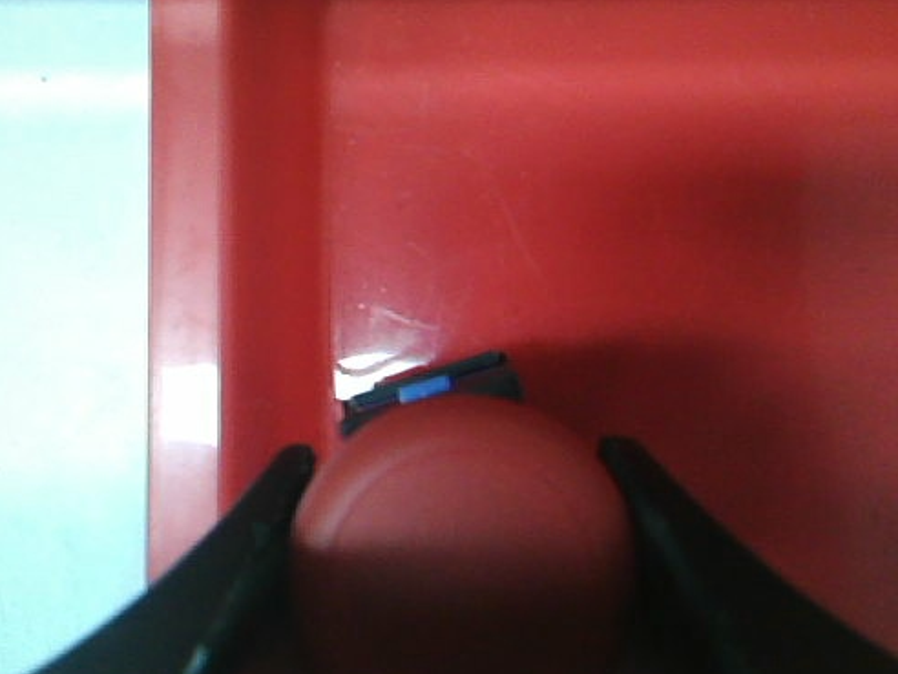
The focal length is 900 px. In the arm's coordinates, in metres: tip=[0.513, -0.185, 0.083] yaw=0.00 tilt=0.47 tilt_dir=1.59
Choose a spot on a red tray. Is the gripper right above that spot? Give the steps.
Red tray: pixel (698, 179)
Spot straight below the gripper: (477, 514)
Gap right in the picture ≈ 0.045 m
Gap up in the picture ≈ 0.055 m
Picture right, in the arm's axes = (cos(yaw), sin(yaw)) = (cos(0.00), sin(0.00)) = (1.000, 0.000)
Picture up, in the arm's axes = (-sin(yaw), cos(yaw)) = (0.000, 1.000)
Move = gap right × picture right + gap up × picture up = 0.045 × (1.000, 0.000) + 0.055 × (0.000, 1.000) = (0.045, 0.055) m
Target = tip + move = (0.513, -0.185) + (0.045, 0.055) = (0.558, -0.130) m
Length of the move = √(0.045² + 0.055²) = 0.071 m
Lined up (within 0.02 m)? 0.071 ≥ 0.02, so no
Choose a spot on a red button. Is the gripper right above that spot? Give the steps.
Red button: pixel (460, 563)
Spot straight below the gripper: (477, 514)
Gap right in the picture ≈ -0.001 m
Gap up in the picture ≈ 0.000 m
Picture right, in the arm's axes = (cos(yaw), sin(yaw)) = (cos(0.00), sin(0.00)) = (1.000, 0.000)
Picture up, in the arm's axes = (-sin(yaw), cos(yaw)) = (0.000, 1.000)
Move = gap right × picture right + gap up × picture up = -0.001 × (1.000, 0.000) + 0.000 × (0.000, 1.000) = (-0.001, 0.000) m
Target = tip + move = (0.513, -0.185) + (-0.001, 0.000) = (0.512, -0.185) m
Length of the move = √((-0.001)² + 0.000²) = 0.001 m
Lined up (within 0.02 m)? 0.001 < 0.02, so yes
